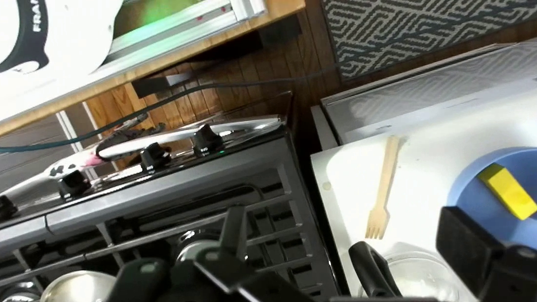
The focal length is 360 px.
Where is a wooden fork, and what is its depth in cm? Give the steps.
Position in the image: (384, 195)
Edges: (374, 239), (393, 136)
Size in pixels = √((393 − 374)² + (239 − 136)²) = 105 px
Actual size ≈ 15.7 cm
Distance from the camera = focal length × actual size ÷ size in pixels = 360 × 15.7 ÷ 105 = 53.8 cm
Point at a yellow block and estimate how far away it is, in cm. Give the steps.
Position in the image: (509, 191)
Edges: (487, 168), (531, 215)
Size in pixels = √((531 − 487)² + (215 − 168)²) = 64 px
Actual size ≈ 8.8 cm
Distance from the camera = focal length × actual size ÷ size in pixels = 360 × 8.8 ÷ 64 = 49.5 cm
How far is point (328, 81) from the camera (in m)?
1.360
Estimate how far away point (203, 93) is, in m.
1.415
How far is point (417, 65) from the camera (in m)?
1.308
